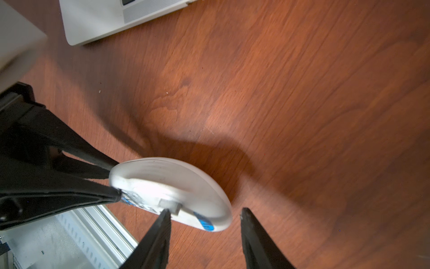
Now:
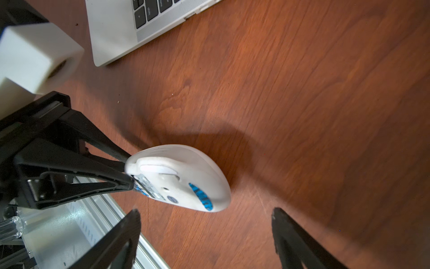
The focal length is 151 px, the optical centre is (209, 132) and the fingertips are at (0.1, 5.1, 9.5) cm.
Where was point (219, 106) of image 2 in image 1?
[222, 115]
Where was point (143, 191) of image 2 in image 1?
[130, 201]
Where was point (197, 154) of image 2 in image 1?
[198, 175]
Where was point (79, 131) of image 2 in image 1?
[47, 137]
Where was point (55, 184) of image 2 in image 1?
[19, 202]
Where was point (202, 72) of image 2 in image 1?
[205, 72]
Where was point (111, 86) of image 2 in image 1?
[90, 71]
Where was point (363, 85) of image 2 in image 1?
[384, 116]
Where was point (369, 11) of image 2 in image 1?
[408, 35]
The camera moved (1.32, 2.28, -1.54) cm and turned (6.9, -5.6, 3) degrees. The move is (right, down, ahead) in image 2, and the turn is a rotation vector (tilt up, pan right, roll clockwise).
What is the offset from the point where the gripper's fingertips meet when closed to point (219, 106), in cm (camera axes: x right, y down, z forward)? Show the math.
In image 1: (222, 115)
Lens distortion: small
Corrected for the turn = (222, 115) rotated by (-6.9, 5.6, -3) degrees = (236, 132)
Disparity in y = 132 - 106 = 26 px
Pixels from centre = 132 - 132 = 0 px
Depth = (focal length * move down - pixels from centre * move ahead) / disparity = (151 * 2.28 - 0 * (-1.54)) / 26 = (344.28 - 0) / 26 = 344.28 / 26 = 13.2 cm
Right of the camera ~ 0.9 cm
Down from the camera ~ -2.1 cm
Offset = (right, down, depth) - fingertips = (0.9, -2.1, 13.2) - (0.1, 5.1, 9.5) = (0.8, -7.2, 3.7) cm
Between the fingers? no
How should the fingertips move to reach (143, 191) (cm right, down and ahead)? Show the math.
In image 1: (130, 201)
Lens distortion: small
Corrected for the turn = (130, 201) rotated by (-6.9, 5.6, -3) degrees = (148, 224)
Disparity in y = 224 - 191 = 33 px
Pixels from centre = 224 - 132 = 92 px
Depth = (focal length * move down - pixels from centre * move ahead) / disparity = (151 * 2.28 - 92 * (-1.54)) / 33 = (344.28 - (-141.68)) / 33 = 485.96 / 33 = 14.7 cm
Right of the camera ~ -6.4 cm
Down from the camera ~ 5.3 cm
Offset = (right, down, depth) - fingertips = (-6.4, 5.3, 14.7) - (0.1, 5.1, 9.5) = (-6.5, 0.2, 5.2) cm
Between the fingers? no
